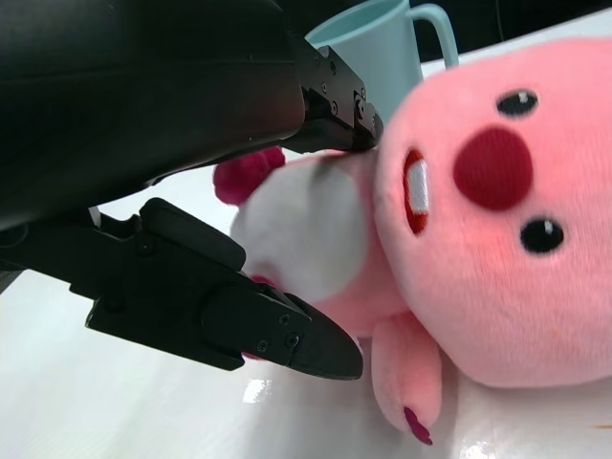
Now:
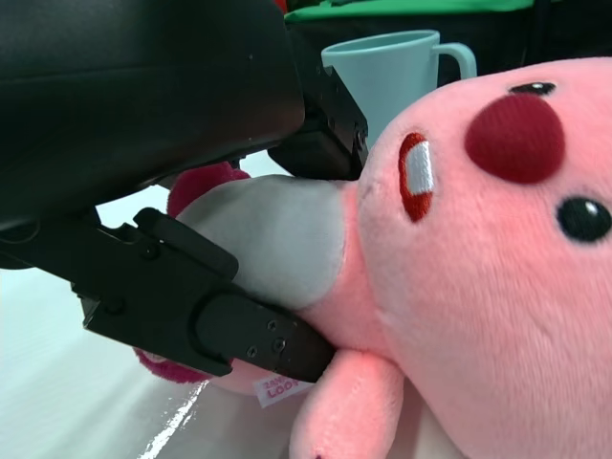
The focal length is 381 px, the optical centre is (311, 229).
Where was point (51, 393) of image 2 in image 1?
[186, 407]
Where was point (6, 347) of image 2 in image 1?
[135, 379]
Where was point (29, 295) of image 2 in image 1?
hidden
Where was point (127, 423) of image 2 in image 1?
[254, 416]
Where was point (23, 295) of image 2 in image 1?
hidden
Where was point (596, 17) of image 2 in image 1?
out of view
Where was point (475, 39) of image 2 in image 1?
out of view
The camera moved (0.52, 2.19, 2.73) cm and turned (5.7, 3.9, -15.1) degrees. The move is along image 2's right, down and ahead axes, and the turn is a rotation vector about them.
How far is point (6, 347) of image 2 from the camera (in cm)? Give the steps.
Match in image 1: (135, 379)
Lens distortion: small
With the camera's turn undone = (135, 379) rotated by (-5.7, -3.9, 15.1) degrees = (53, 371)
Disparity in x = 53 - 6 = 47 px
Pixels from centre = 53 - 311 = -258 px
Depth = (focal length * move right - pixels from centre * move ahead) / disparity = (381 * 0.52 - (-258) * 2.73) / 47 = (198.12 - (-704.34)) / 47 = 902.46 / 47 = 19.2 cm
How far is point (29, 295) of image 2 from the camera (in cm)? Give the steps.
Match in image 1: hidden, so can't triangulate
Estimated depth ≈ 21.8 cm
